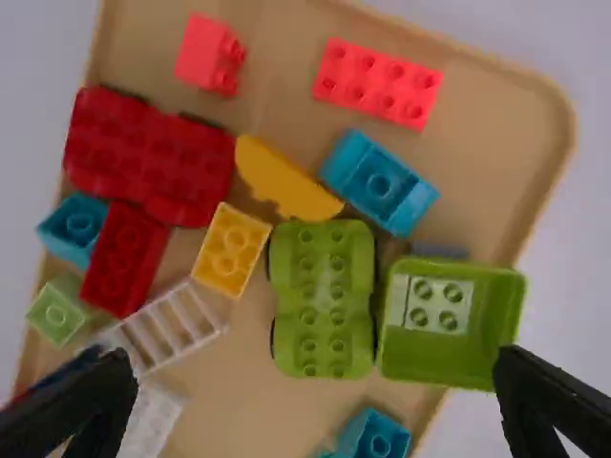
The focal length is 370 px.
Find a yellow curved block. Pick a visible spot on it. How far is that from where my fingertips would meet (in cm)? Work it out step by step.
Where the fingertips would meet: at (315, 367), depth ~ 9.5 cm
Yellow curved block: at (274, 180), depth ~ 19.4 cm
Ahead = object depth - fingertip depth = 19.4 - 9.5 = 9.9 cm
Right of the fingertips ~ -2.1 cm
Down from the fingertips ~ -6.1 cm
Total distance = sqrt(ahead**2 + right**2 + down**2) = sqrt(9.9**2 + (-2.1)**2 + (-6.1)**2) = 11.8 cm
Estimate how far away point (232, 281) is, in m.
0.214
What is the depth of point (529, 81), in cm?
19.6
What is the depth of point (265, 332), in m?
0.243
